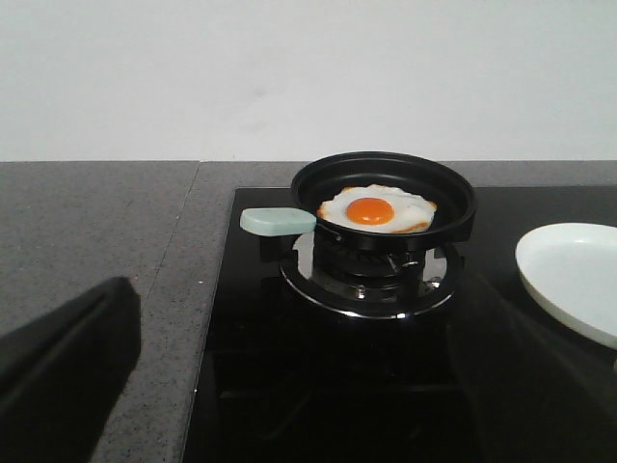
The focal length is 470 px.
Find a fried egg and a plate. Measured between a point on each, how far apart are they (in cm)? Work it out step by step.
Fried egg: pixel (376, 207), depth: about 42.0 cm
Plate: pixel (566, 260), depth: about 47.6 cm
Difference across the image: about 20.4 cm
Depth difference = 47.6 - 42.0 = 5.6 cm
Total distance = sqrt(difference across the image^2 + depth difference^2) = sqrt(20.4^2 + 5.6^2) = 21.2 cm
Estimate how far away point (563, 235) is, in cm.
49.7
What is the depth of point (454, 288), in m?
0.434
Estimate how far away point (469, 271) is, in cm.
47.1
